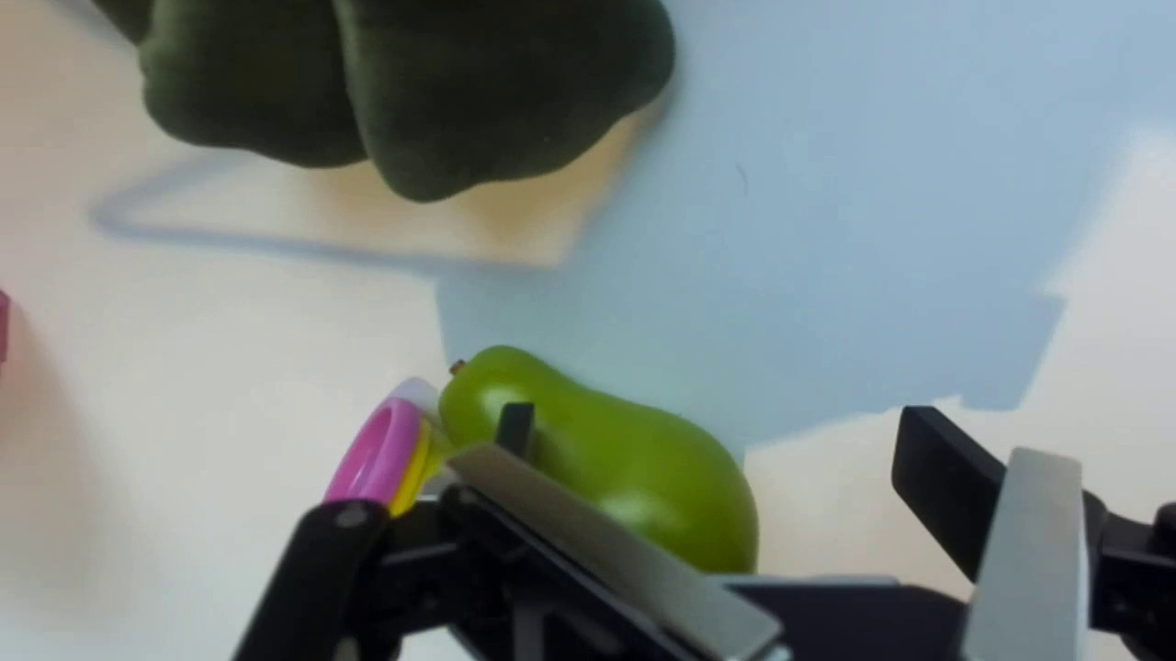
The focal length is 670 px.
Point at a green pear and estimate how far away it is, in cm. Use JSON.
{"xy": [656, 458], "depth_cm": 17.3}
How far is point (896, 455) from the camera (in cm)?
16.3
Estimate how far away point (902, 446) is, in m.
0.16
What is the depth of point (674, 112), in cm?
15.2
